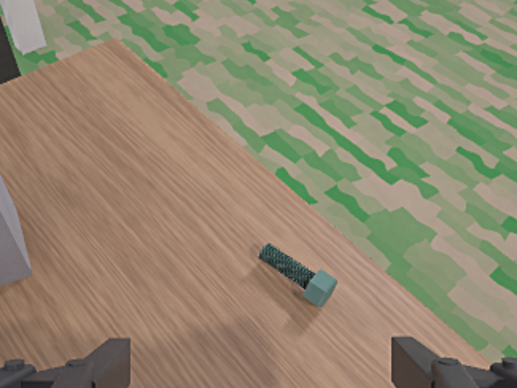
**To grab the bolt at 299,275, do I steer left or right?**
right

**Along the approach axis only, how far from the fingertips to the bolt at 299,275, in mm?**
105

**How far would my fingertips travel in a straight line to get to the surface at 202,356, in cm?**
9.5

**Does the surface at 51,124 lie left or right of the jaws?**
left

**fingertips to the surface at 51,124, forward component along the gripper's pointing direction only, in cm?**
18.2

